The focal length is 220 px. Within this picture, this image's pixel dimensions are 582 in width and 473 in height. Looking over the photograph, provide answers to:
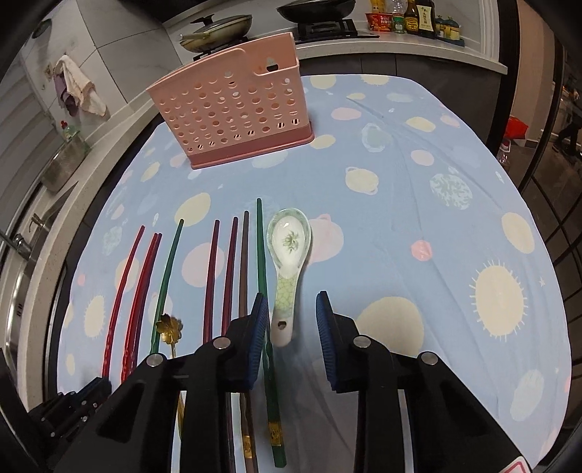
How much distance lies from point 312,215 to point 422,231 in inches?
3.98

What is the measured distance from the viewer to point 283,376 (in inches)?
5.42

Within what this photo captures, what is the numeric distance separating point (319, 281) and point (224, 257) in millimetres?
90

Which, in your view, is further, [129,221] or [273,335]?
[129,221]

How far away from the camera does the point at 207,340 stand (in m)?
0.162

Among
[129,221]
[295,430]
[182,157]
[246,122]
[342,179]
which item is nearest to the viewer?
[295,430]

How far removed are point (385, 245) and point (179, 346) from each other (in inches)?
7.67

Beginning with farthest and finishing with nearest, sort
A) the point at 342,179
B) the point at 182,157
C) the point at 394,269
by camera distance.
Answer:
1. the point at 182,157
2. the point at 342,179
3. the point at 394,269

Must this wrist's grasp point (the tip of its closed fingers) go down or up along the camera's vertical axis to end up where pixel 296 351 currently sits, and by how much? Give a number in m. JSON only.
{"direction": "down", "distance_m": 0.038}

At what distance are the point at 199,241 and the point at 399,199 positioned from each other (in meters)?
0.203

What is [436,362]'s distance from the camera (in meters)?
0.062

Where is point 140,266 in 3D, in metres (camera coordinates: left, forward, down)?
(0.180, 0.223, 0.026)

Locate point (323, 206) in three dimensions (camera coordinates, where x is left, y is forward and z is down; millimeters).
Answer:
(-29, 207, -35)

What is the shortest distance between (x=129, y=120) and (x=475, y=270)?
0.910m

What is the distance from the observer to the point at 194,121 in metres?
0.233

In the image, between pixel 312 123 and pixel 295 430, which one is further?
pixel 312 123

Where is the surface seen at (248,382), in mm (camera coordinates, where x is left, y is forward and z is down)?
(15, 66, 47)

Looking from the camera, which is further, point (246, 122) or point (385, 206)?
point (246, 122)

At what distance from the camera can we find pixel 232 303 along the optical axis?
17.6 cm

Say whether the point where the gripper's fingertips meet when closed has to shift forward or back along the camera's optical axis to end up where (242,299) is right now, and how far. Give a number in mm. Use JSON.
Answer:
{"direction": "forward", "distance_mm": 47}

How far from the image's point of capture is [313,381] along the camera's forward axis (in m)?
0.132

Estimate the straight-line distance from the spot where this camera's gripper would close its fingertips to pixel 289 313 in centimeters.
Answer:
2.5

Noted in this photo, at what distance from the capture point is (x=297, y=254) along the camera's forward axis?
0.179 metres

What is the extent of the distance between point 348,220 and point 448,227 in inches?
3.72

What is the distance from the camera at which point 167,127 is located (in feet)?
1.432

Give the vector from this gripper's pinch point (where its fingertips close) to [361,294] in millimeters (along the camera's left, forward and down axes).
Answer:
(-50, 28, 0)

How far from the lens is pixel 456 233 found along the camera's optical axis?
0.162 m
